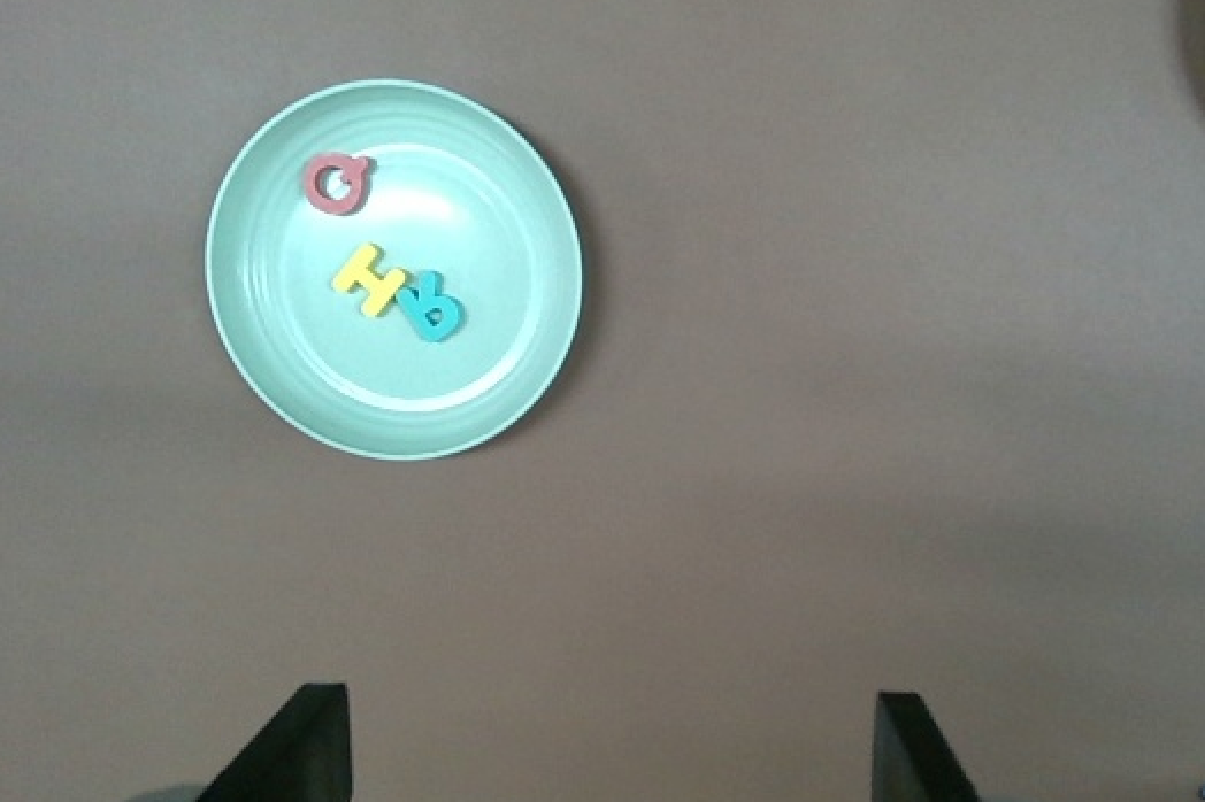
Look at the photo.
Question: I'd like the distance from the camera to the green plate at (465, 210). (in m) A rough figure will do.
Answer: 0.48 m

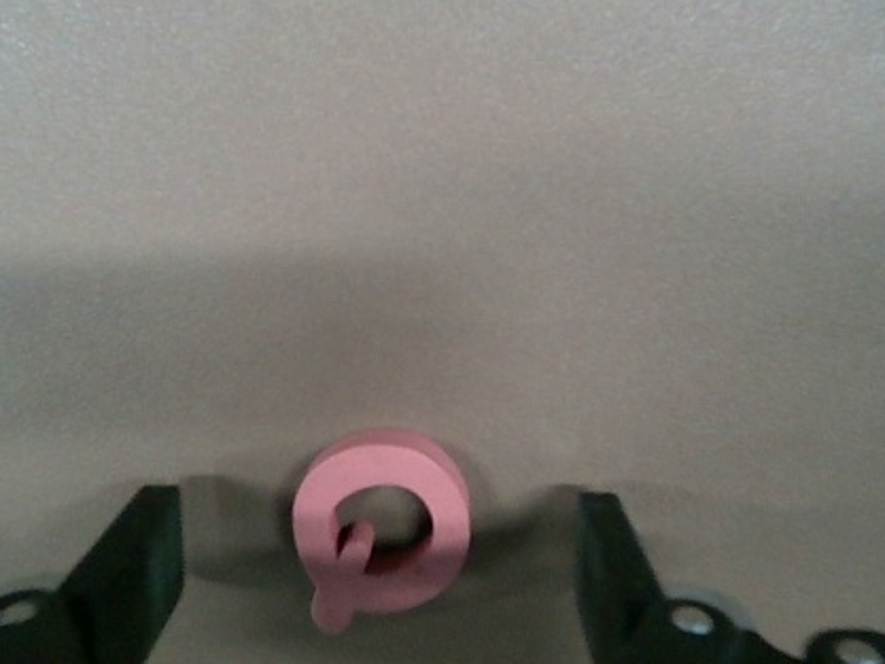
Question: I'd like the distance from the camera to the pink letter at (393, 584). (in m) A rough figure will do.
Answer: 0.15 m

